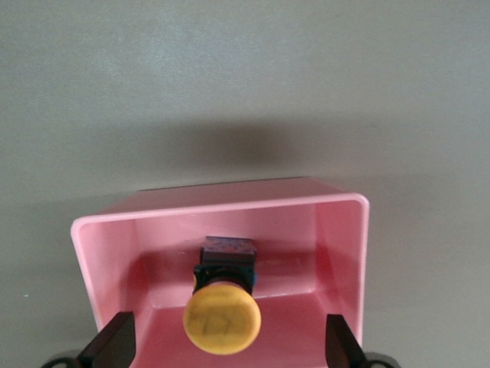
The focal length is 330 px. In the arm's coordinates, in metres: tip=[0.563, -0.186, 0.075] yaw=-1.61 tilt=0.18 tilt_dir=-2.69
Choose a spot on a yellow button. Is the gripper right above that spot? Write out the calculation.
Yellow button: pixel (222, 315)
Where the gripper would land: (233, 322)
Offset right in the image ≈ -0.005 m
Offset up in the image ≈ 0.006 m
Image right, in the arm's axes = (cos(yaw), sin(yaw)) = (cos(-1.61), sin(-1.61)) = (-0.039, -0.999)
Image up, in the arm's axes = (-sin(yaw), cos(yaw)) = (0.999, -0.039)
Move = offset right × image right + offset up × image up = -0.005 × (-0.039, -0.999) + 0.006 × (0.999, -0.039) = (0.006, 0.005) m
New position = tip + move = (0.563, -0.186) + (0.006, 0.005) = (0.569, -0.181) m
Distance to move = √(0.006² + 0.005²) = 0.008 m
Lined up (within 0.02 m)? 0.008 < 0.02, so yes
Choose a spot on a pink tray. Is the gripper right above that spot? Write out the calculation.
Pink tray: pixel (138, 248)
Where the gripper would land: (233, 322)
Offset right in the image ≈ -0.064 m
Offset up in the image ≈ 0.012 m
Image right, in the arm's axes = (cos(yaw), sin(yaw)) = (cos(-1.61), sin(-1.61)) = (-0.039, -0.999)
Image up, in the arm's axes = (-sin(yaw), cos(yaw)) = (0.999, -0.039)
Move = offset right × image right + offset up × image up = -0.064 × (-0.039, -0.999) + 0.012 × (0.999, -0.039) = (0.014, 0.063) m
New position = tip + move = (0.563, -0.186) + (0.014, 0.063) = (0.577, -0.123) m
Distance to move = √(0.014² + 0.063²) = 0.065 m
Lined up (within 0.02 m)? 0.065 ≥ 0.02, so no
